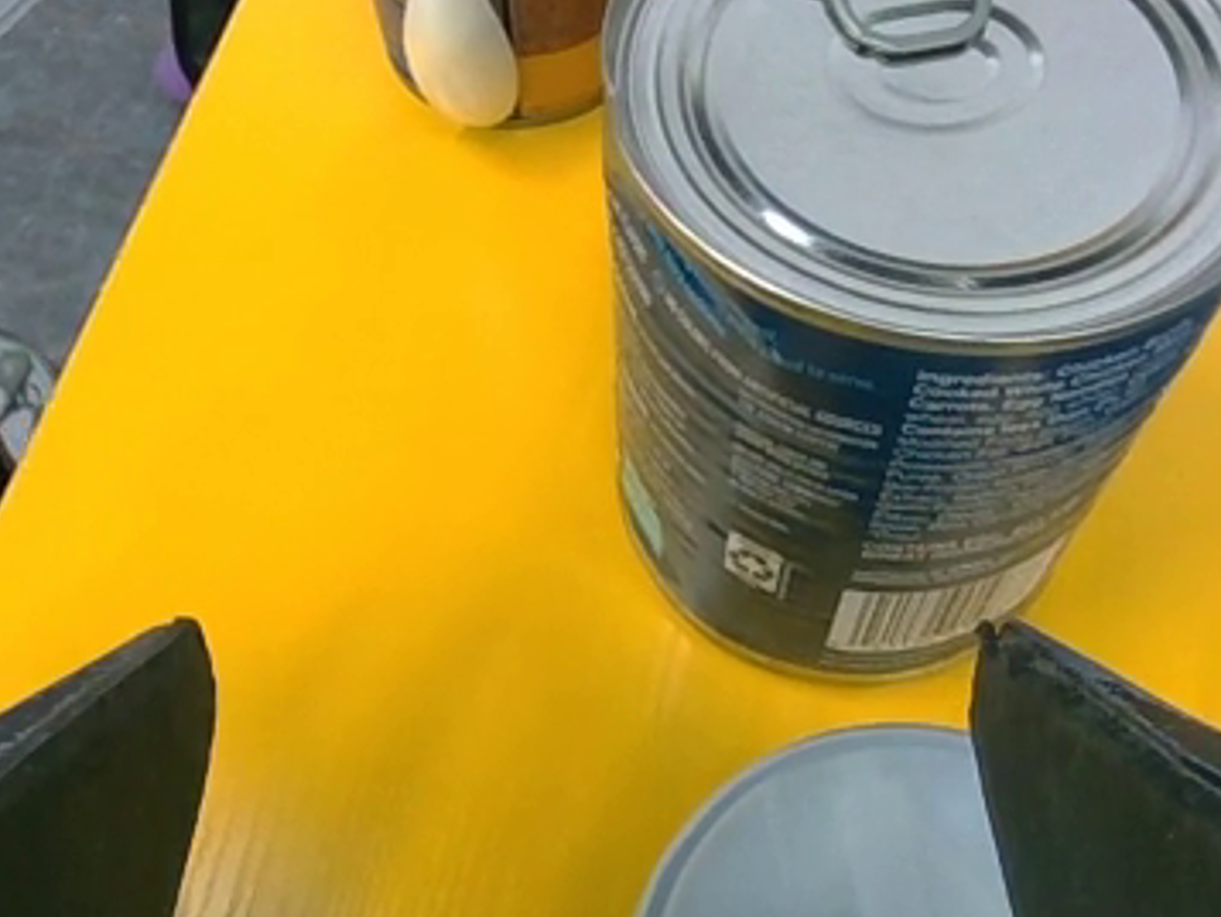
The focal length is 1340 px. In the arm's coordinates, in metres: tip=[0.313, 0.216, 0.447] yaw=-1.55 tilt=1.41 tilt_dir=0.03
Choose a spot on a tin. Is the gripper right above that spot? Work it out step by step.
Tin: at (962, 97)
Spot straight below the gripper: (604, 874)
Gap right in the image ~ 0.046 m
Gap up in the image ~ 0.067 m
Image right, in the arm's axes = (cos(yaw), sin(yaw)) = (cos(-1.55), sin(-1.55)) = (0.021, -1.000)
Image up, in the arm's axes = (-sin(yaw), cos(yaw)) = (1.000, 0.021)
Move = gap right * image right + gap up * image up = 0.046 * (0.021, -1.000) + 0.067 * (1.000, 0.021) = (0.068, -0.045) m
New position = tip + move = (0.313, 0.216) + (0.068, -0.045) = (0.381, 0.171) m
Length of the move = sqrt(0.068**2 + (-0.045)**2) = 0.082 m
Lined up (within 0.02 m)? 0.082 >= 0.02, so no
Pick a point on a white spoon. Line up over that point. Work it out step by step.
White spoon: at (460, 63)
Spot straight below the gripper: (604, 874)
Gap right in the image ~ -0.029 m
Gap up in the image ~ 0.157 m
Image right, in the arm's axes = (cos(yaw), sin(yaw)) = (cos(-1.55), sin(-1.55)) = (0.021, -1.000)
Image up, in the arm's axes = (-sin(yaw), cos(yaw)) = (1.000, 0.021)
Move = gap right * image right + gap up * image up = -0.029 * (0.021, -1.000) + 0.157 * (1.000, 0.021) = (0.156, 0.032) m
New position = tip + move = (0.313, 0.216) + (0.156, 0.032) = (0.469, 0.248) m
Length of the move = sqrt(0.156**2 + 0.032**2) = 0.159 m
Lined up already (within 0.02 m)? 0.159 >= 0.02, so no
